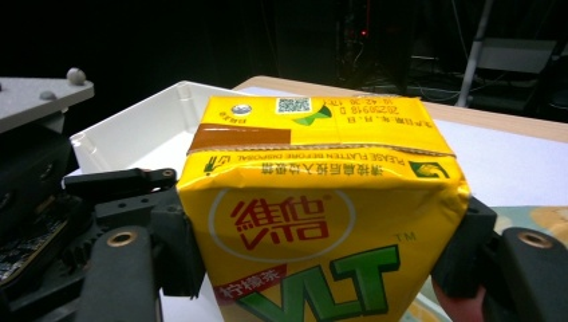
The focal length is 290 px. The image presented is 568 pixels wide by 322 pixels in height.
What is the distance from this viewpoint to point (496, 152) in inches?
14.35

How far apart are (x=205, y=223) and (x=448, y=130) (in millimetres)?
428

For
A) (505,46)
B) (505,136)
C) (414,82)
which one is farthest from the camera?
(414,82)

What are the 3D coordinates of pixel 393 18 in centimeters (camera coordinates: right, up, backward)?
(62.4, 81.0, -164.8)

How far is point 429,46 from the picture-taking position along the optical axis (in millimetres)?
1904

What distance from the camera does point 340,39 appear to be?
1.73 m

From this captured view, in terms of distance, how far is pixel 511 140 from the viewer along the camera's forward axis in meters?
0.38

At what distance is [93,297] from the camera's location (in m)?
0.05

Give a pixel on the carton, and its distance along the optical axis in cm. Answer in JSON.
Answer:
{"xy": [315, 222], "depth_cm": 6.8}

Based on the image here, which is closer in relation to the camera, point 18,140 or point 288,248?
point 288,248

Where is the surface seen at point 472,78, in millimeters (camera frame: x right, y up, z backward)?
(956, 416, -1464)

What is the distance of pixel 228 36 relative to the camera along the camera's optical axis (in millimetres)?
1519

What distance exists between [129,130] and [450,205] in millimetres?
448

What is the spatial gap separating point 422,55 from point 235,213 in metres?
2.24

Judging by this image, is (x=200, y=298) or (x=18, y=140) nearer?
(x=18, y=140)

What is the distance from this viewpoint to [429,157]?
67mm

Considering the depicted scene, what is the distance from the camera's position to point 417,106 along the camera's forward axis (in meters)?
0.08

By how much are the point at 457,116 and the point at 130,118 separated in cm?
49.5
